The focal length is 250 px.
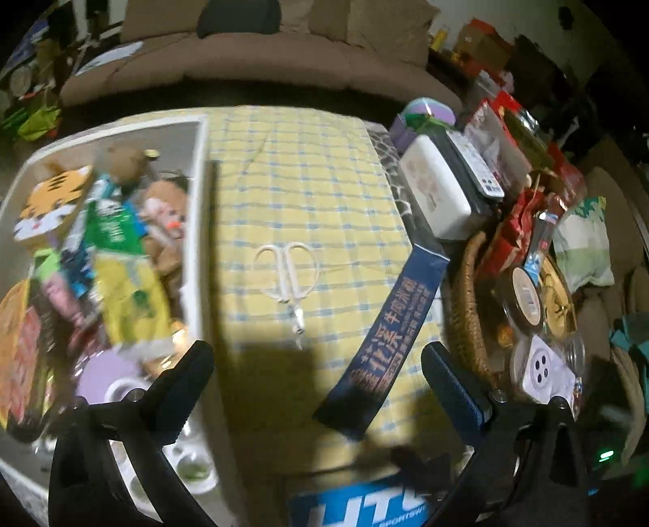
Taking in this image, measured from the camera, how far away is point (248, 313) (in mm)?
252

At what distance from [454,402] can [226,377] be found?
0.210m

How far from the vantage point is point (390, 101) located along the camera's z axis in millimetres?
851

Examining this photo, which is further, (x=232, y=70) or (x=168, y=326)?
(x=232, y=70)

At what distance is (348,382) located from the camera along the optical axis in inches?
9.47

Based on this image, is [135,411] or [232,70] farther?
[232,70]

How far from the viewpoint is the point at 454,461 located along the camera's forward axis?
0.222 m

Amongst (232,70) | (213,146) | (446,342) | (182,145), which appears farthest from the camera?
(232,70)

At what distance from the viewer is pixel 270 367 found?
0.772ft

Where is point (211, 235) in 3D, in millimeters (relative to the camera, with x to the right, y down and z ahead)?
(-125, -40, 273)

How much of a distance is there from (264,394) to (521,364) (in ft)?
0.980

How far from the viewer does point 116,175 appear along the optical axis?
0.645 ft

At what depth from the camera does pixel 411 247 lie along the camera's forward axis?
0.351 metres

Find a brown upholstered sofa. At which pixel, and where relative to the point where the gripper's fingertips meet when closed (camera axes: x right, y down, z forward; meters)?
[251, 61], offset (-0.233, -0.759, 0.491)

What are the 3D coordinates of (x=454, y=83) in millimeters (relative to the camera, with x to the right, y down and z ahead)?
(742, -1015, 925)

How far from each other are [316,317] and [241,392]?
0.115 meters

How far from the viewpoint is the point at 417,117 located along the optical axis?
384 mm

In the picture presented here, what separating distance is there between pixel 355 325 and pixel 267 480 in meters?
0.201
